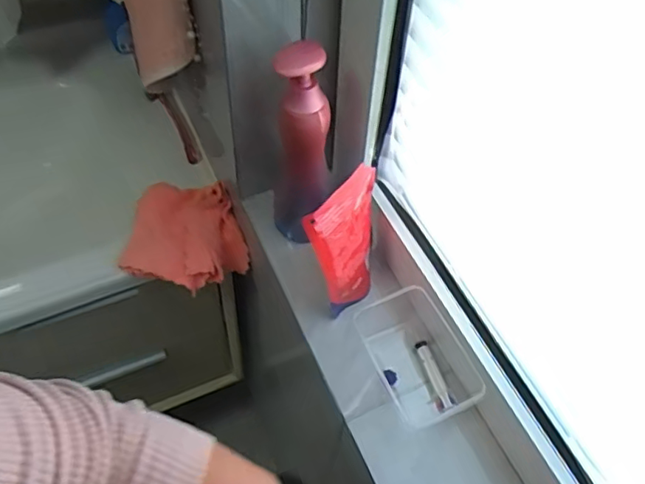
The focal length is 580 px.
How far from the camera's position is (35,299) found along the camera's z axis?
0.716 meters

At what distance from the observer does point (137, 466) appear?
1.226 ft

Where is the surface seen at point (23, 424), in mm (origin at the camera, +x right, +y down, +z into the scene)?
(-155, 95, 304)

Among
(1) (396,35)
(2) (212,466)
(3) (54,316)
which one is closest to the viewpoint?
(2) (212,466)

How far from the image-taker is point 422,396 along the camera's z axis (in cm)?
58.6

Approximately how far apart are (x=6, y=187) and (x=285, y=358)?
0.595 meters

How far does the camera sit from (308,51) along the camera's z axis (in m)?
0.488

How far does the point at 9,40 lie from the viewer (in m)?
0.835

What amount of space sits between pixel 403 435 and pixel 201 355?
1.853ft

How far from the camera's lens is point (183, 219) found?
28.79 inches

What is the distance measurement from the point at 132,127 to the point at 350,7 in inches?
20.77

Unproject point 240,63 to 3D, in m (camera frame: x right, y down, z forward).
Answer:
(-0.081, -0.175, 0.573)

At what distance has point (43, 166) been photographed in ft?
3.109

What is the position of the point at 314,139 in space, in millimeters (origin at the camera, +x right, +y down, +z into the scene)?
(-7, -98, 555)

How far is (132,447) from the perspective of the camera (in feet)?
1.237

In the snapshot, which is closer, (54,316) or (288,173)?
(288,173)

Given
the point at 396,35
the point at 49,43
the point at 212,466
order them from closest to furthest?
1. the point at 212,466
2. the point at 396,35
3. the point at 49,43

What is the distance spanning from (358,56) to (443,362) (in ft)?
1.062

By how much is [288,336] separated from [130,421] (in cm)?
78.3

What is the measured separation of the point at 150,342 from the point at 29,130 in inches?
15.15

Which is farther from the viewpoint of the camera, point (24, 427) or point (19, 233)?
point (19, 233)

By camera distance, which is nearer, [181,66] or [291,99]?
[291,99]

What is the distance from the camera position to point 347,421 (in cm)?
57.1
